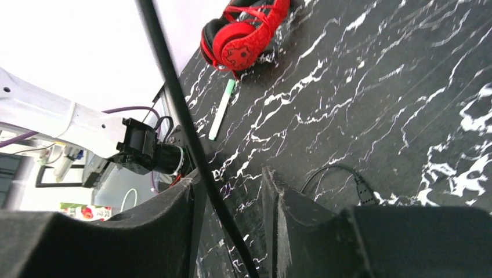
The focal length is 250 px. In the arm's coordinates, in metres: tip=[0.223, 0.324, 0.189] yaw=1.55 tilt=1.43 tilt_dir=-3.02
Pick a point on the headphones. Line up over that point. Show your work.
Headphones: pixel (234, 41)
Going straight down, the gripper lands at: (356, 214)
Error right in the picture ≈ -0.103 m
Error up in the picture ≈ 0.281 m
Picture right, in the arm's axes = (cos(yaw), sin(yaw)) = (cos(1.55), sin(1.55)) = (0.021, 1.000)
Picture up, in the arm's axes = (-sin(yaw), cos(yaw)) = (-1.000, 0.021)
Move = error right × picture right + error up × picture up = -0.103 × (0.021, 1.000) + 0.281 × (-1.000, 0.021) = (-0.283, -0.097) m
Target = tip + move = (0.223, 0.324) + (-0.283, -0.097) = (-0.060, 0.227) m
Length of the move = √((-0.283)² + (-0.097)²) = 0.299 m
Lined up before moving (within 0.02 m)? 0.299 ≥ 0.02, so no
